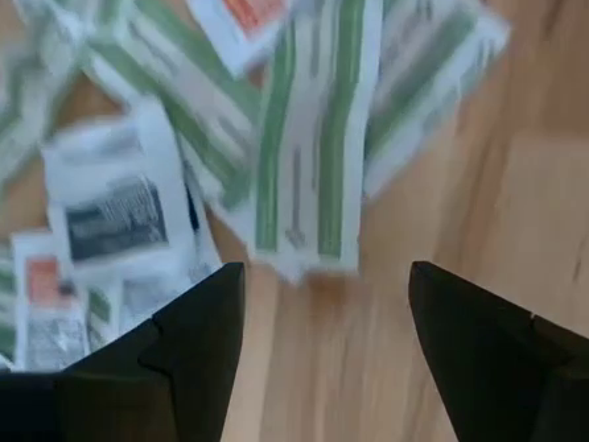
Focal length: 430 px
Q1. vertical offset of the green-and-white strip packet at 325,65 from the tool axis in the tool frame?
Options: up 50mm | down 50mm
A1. up 50mm

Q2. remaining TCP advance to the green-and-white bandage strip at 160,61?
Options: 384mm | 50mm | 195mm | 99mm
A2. 50mm

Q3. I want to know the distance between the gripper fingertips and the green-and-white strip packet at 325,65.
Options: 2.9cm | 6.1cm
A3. 6.1cm

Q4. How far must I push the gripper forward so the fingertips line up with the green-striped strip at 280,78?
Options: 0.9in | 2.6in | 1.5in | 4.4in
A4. 1.5in

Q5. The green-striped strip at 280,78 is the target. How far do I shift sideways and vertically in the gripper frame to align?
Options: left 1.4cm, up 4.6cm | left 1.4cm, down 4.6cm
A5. left 1.4cm, up 4.6cm

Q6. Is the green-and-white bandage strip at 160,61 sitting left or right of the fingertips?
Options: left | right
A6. left

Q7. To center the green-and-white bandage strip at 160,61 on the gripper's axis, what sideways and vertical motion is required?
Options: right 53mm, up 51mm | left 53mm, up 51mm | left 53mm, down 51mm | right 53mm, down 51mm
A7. left 53mm, up 51mm

